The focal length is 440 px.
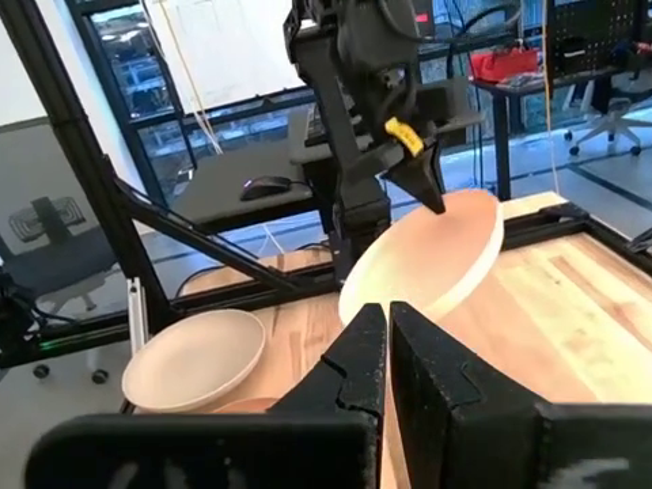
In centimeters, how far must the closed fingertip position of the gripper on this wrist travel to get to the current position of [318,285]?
63.1

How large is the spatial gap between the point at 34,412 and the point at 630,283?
2.337 m

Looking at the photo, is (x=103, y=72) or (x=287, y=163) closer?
(x=287, y=163)

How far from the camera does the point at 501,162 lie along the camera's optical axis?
270.6cm

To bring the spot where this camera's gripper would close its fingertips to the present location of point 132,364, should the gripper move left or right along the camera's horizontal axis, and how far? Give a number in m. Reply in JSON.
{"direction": "left", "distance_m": 0.288}

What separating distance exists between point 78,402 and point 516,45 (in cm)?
299.2

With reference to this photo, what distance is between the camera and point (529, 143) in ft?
11.498

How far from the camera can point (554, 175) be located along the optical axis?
301.9 cm

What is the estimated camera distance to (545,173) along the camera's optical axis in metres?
3.113

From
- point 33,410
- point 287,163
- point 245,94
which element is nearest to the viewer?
point 287,163

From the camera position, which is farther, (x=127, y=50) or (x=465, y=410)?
(x=127, y=50)

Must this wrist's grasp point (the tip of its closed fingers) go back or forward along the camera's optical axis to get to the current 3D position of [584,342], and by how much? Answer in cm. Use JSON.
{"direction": "forward", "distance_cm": 40.4}

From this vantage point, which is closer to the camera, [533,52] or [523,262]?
[523,262]

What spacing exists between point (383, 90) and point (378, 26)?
6.6 centimetres

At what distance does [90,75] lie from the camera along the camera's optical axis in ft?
11.112

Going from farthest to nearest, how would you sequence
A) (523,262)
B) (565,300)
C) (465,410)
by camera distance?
(523,262) > (565,300) > (465,410)

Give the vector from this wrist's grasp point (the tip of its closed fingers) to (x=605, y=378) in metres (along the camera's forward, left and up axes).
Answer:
(0.352, -0.287, -0.126)

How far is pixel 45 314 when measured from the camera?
2.652 ft

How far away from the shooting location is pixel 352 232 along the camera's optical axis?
0.704 metres

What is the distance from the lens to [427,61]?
3.369m

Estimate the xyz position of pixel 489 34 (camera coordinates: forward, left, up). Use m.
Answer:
(3.294, -1.251, 1.601)

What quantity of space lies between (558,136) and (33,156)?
362.0 centimetres

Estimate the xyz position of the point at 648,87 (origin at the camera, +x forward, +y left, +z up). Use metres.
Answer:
(2.901, -2.213, 1.076)

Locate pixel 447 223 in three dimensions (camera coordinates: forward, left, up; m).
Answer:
(0.439, -0.123, 0.021)

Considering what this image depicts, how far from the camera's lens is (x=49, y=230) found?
91.88 inches

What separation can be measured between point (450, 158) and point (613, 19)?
5.253 feet

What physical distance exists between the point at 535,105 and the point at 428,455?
388.7cm
